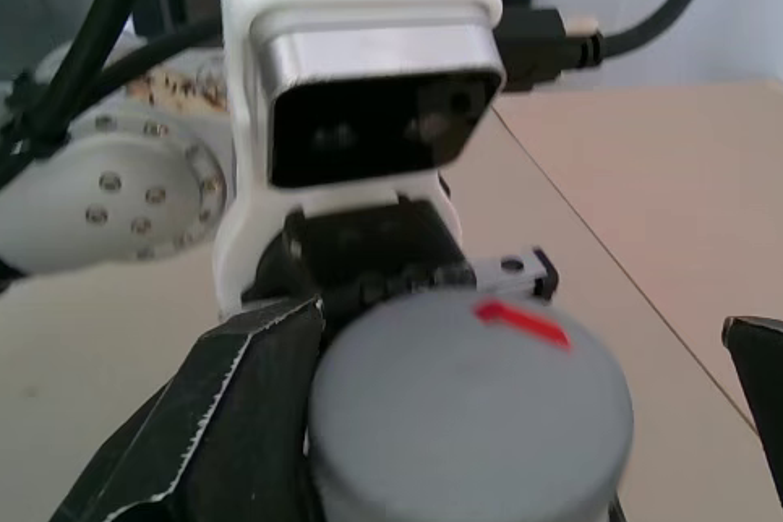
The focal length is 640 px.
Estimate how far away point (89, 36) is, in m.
0.114
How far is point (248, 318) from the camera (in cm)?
8.4
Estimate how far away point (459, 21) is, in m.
0.104
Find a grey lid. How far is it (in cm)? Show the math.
Pixel: (459, 422)
Endpoints: (312, 405), (631, 420)
Apparent size = √((631 - 312)² + (420 - 405)²) = 319 px
Physical size ≈ 4.4 cm
Depth = focal length · physical size / apparent size = 640 · 4.4 / 319 = 8.8 cm
